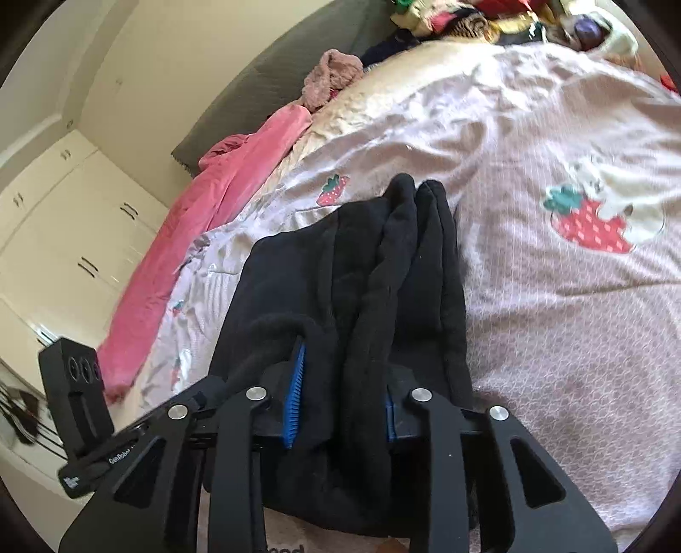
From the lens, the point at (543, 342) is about 10 cm away.
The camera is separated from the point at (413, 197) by 17 cm.
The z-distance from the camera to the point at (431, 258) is 14 cm.
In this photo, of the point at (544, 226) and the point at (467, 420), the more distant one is the point at (544, 226).
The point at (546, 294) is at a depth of 11 cm.
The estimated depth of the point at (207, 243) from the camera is 75 cm.
